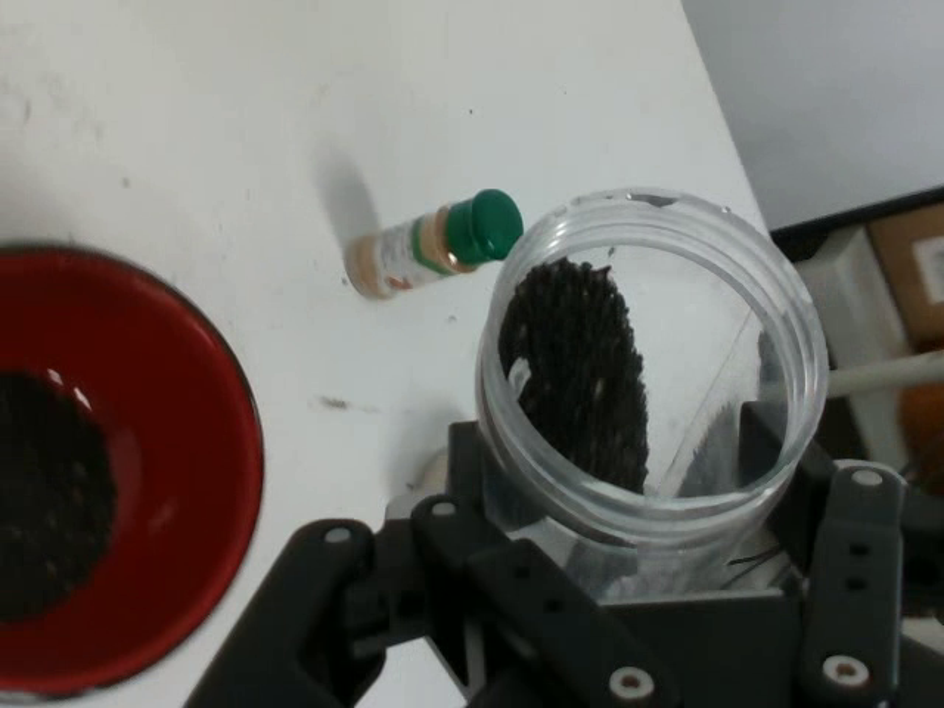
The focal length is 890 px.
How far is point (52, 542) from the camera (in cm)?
35.2
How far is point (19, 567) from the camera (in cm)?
34.0
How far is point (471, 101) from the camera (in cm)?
60.0
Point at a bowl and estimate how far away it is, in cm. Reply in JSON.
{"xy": [208, 444], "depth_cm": 37.0}
